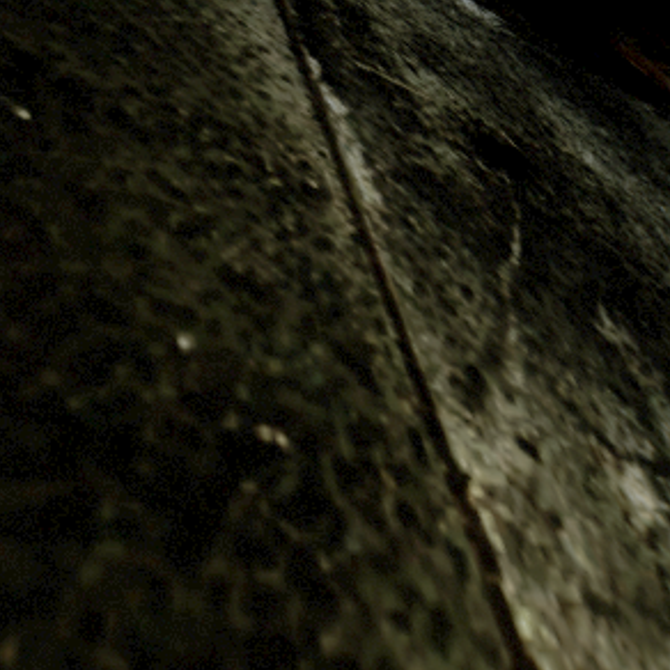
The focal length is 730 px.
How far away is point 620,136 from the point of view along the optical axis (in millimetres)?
4622

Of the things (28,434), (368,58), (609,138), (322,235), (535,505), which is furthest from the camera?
(609,138)

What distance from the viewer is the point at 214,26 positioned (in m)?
2.31

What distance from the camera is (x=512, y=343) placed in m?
2.18

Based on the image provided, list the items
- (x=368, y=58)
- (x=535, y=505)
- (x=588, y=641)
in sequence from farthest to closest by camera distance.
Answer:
(x=368, y=58)
(x=535, y=505)
(x=588, y=641)

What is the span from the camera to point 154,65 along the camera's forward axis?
6.39 ft

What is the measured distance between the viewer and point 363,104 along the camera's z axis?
2.62m

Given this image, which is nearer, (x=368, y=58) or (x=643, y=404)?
(x=643, y=404)

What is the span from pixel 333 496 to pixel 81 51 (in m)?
1.27

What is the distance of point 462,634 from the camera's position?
1408 mm

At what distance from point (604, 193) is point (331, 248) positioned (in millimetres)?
2230

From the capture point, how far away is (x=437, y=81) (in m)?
3.26

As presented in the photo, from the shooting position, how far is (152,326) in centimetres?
139

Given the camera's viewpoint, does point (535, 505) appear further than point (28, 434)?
Yes

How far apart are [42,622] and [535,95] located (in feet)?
12.7

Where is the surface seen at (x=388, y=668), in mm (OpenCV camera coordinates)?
(83, 536, 1268)

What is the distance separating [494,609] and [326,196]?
3.72 feet

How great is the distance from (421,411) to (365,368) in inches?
6.4

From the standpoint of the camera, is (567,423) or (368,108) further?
(368,108)

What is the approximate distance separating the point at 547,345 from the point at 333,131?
0.94 m

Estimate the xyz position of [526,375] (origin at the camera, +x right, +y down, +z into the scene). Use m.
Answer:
(0.53, 0.10, 2.12)

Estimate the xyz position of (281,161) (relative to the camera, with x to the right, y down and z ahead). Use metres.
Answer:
(-0.16, -0.50, 2.03)

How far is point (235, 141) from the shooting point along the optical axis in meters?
1.96
